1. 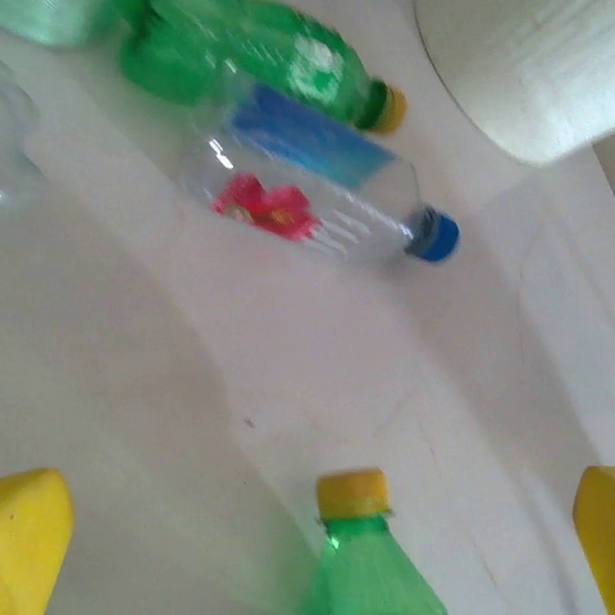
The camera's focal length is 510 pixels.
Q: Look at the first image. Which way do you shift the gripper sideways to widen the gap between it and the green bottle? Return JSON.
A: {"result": "right"}
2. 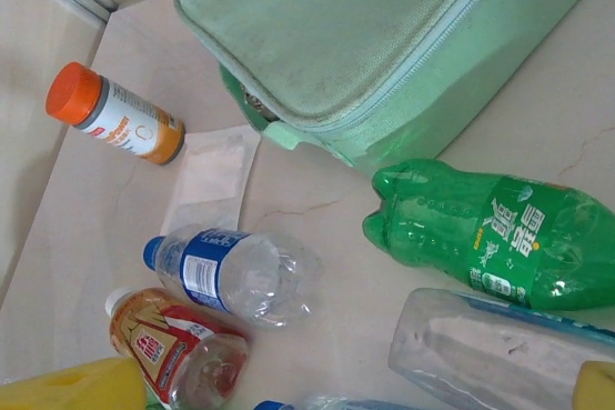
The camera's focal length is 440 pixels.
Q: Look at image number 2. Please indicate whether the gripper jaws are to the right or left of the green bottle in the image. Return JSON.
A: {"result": "left"}
